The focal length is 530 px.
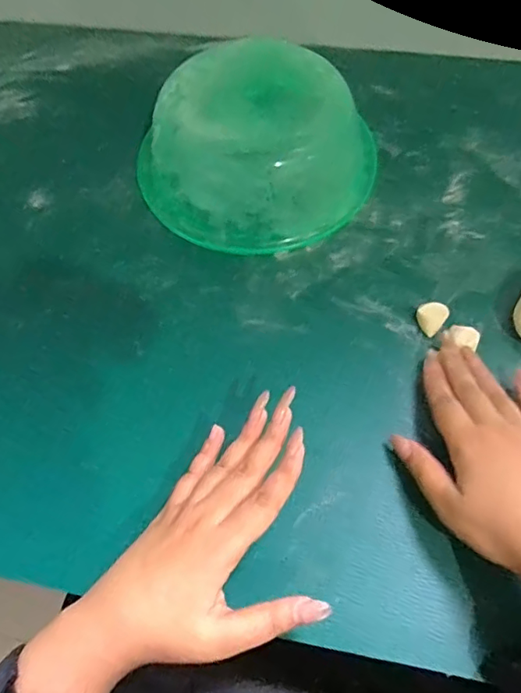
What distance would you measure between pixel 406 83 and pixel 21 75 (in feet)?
1.407

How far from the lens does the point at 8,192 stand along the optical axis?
0.520m

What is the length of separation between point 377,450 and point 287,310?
5.46 inches

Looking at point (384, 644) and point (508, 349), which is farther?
point (508, 349)

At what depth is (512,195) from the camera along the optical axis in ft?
1.620

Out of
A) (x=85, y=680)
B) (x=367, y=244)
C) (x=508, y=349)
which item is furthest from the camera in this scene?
(x=367, y=244)

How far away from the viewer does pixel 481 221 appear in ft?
1.592

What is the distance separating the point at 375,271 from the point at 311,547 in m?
0.238

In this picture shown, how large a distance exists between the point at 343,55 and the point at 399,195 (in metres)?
0.205

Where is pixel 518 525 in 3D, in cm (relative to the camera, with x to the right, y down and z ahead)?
(14.8, 10.3, 30.6)

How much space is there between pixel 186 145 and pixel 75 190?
0.461 feet

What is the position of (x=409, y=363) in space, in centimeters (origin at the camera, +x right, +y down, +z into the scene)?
(11.8, 1.3, 42.6)

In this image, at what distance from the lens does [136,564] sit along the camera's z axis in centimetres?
31.8

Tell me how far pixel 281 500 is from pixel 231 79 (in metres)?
0.366

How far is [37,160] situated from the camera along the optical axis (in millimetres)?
543

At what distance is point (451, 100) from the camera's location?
0.562 meters

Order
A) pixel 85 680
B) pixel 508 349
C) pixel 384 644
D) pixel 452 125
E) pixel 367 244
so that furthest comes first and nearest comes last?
pixel 452 125, pixel 367 244, pixel 508 349, pixel 384 644, pixel 85 680

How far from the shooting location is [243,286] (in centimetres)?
46.7

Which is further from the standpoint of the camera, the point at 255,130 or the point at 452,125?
the point at 452,125

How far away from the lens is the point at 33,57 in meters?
0.618

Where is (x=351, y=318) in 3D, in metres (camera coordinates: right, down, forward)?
(0.076, -0.024, 0.449)

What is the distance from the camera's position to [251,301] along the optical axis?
0.461 m

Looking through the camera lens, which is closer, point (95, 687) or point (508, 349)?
point (95, 687)
